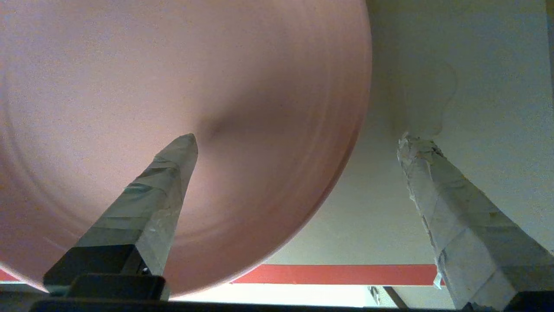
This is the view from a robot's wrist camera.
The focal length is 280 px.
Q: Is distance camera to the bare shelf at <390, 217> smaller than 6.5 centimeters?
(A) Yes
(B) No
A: B
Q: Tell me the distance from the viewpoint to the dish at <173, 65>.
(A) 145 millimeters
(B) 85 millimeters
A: A
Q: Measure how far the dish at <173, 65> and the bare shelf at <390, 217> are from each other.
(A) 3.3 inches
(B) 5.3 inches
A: B
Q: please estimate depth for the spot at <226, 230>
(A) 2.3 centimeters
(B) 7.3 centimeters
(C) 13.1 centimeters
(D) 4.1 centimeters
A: C
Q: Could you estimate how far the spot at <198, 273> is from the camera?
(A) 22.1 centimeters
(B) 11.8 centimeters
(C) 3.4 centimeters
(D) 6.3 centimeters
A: B
